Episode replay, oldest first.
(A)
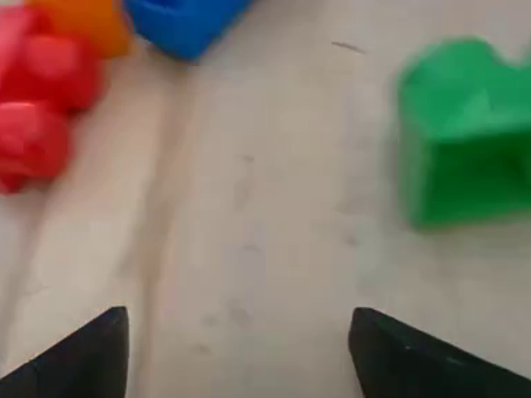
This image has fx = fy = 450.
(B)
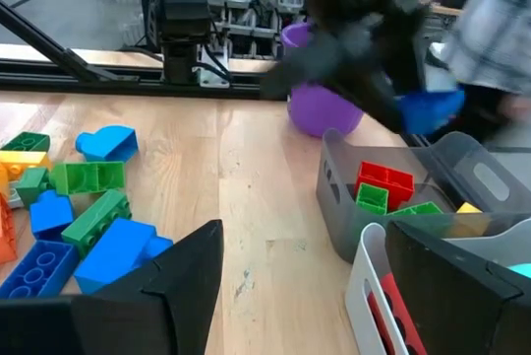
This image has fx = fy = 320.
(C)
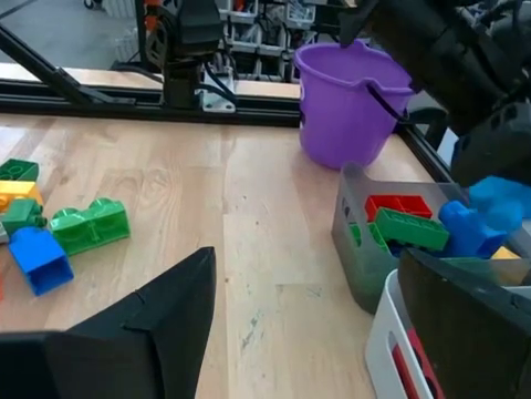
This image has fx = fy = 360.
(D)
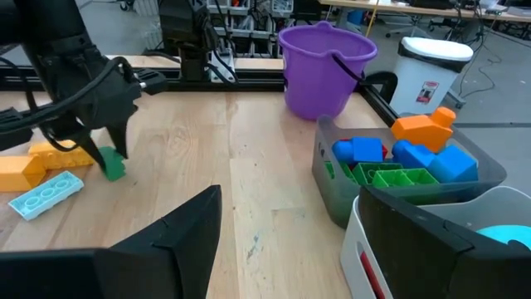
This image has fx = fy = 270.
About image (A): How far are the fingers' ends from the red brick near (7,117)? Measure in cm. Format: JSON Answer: {"estimate_cm": 10.3}
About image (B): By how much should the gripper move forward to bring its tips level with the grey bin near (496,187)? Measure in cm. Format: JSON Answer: {"estimate_cm": 22.8}
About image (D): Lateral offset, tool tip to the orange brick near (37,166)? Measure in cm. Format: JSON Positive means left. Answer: {"left_cm": 29.3}
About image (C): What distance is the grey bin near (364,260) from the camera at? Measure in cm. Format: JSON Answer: {"estimate_cm": 29.5}
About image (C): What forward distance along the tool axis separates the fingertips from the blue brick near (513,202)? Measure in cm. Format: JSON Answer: {"estimate_cm": 17.9}
